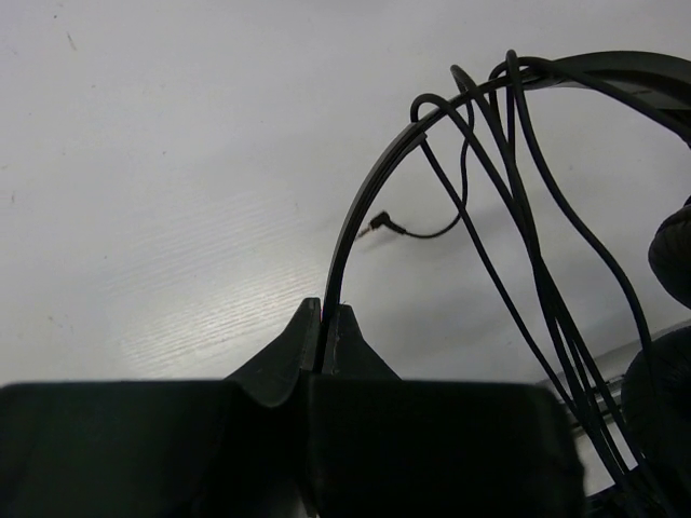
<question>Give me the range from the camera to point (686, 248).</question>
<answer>147 millimeters</answer>
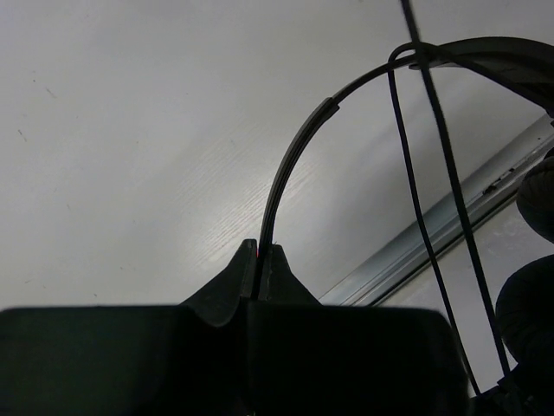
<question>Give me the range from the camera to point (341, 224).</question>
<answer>350 millimeters</answer>
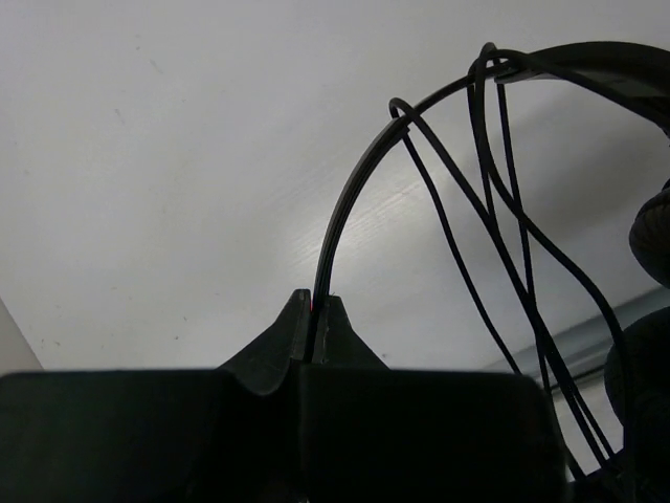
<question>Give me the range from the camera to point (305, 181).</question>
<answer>348 millimeters</answer>
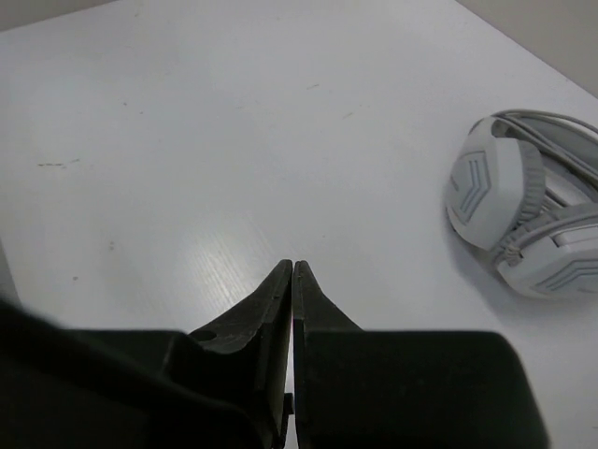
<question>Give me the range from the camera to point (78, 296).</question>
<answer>315 millimeters</answer>
